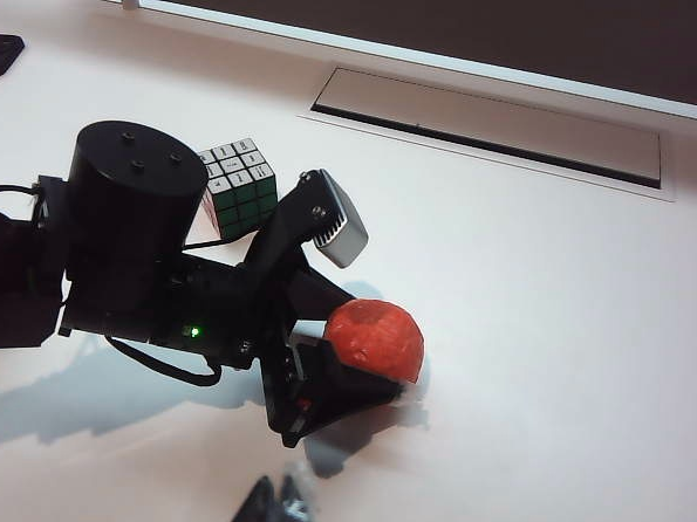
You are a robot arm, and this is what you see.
When the cube at pixel x=240, y=198 is spotted after the orange-red fruit at pixel x=375, y=336 during a straight side-to-side glance across the photo, toward which side, left or right, is the glance moving?
Left.
Is this statement false or true: the cube at pixel x=240, y=198 is not to the right of the orange-red fruit at pixel x=375, y=336?
True.
